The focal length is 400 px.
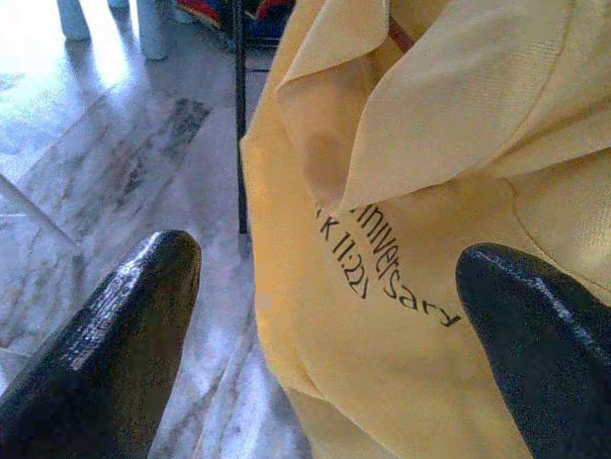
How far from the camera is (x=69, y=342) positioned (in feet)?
0.197

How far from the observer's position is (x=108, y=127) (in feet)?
3.236

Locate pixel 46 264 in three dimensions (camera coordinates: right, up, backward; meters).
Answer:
(-0.497, -0.068, -0.775)

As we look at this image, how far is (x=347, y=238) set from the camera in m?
0.231

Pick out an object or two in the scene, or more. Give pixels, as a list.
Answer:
- yellow cloth [432,240]

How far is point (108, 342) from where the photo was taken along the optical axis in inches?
2.43

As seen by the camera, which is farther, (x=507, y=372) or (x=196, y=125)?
(x=196, y=125)

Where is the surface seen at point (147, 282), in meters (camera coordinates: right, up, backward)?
(-0.029, -0.010, -0.073)

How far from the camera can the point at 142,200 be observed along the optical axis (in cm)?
88.8

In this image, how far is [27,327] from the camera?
702 millimetres

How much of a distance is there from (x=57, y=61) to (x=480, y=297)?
4.272ft

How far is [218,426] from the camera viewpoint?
2.165 ft

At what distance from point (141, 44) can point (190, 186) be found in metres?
0.492

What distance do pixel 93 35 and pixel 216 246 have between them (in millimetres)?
803

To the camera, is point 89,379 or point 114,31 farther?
point 114,31

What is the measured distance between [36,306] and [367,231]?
738mm

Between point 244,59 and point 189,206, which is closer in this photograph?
point 244,59

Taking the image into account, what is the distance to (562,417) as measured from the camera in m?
0.066
